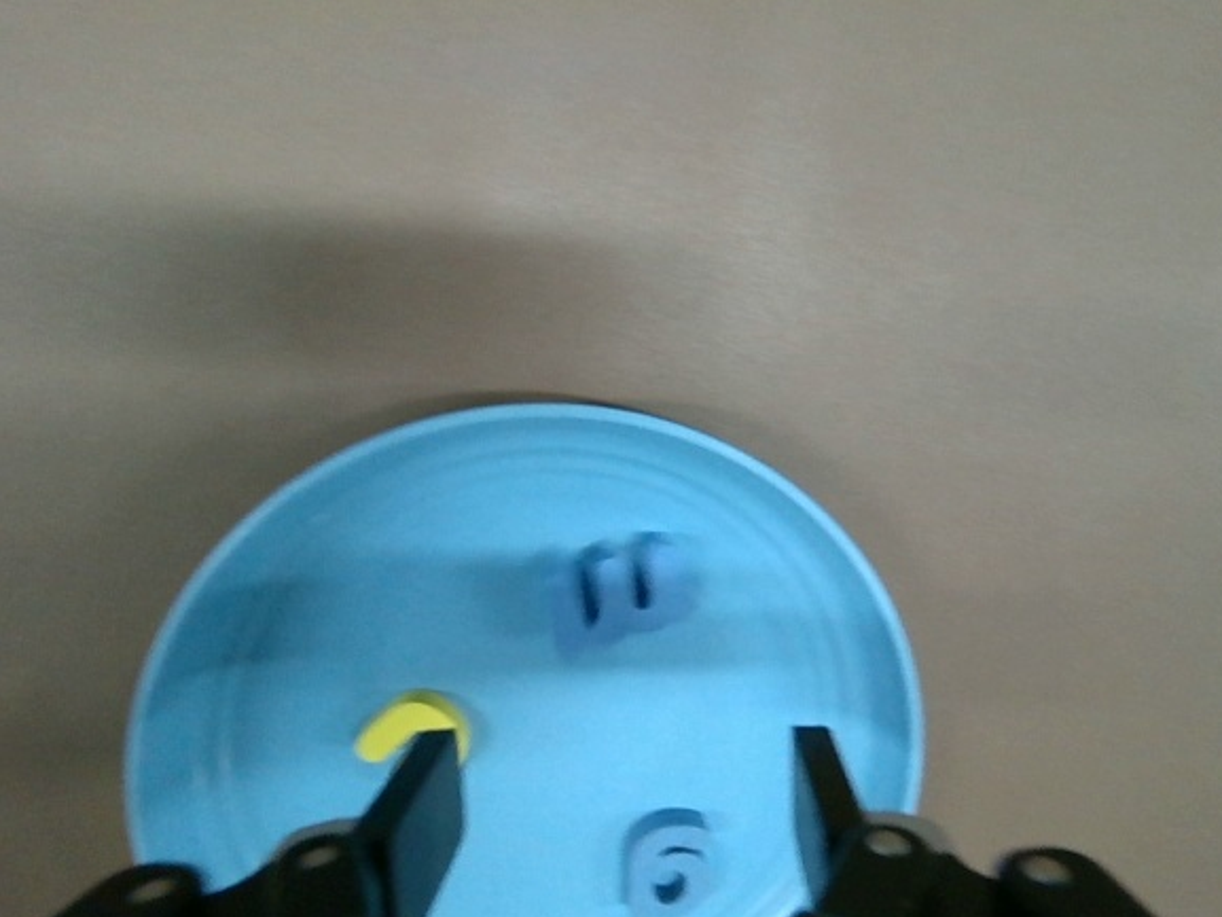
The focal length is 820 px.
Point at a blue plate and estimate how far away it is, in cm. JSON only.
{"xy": [394, 572], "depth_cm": 20.8}
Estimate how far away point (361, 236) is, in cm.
19.6
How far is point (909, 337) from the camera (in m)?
0.219
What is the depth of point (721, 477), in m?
0.206
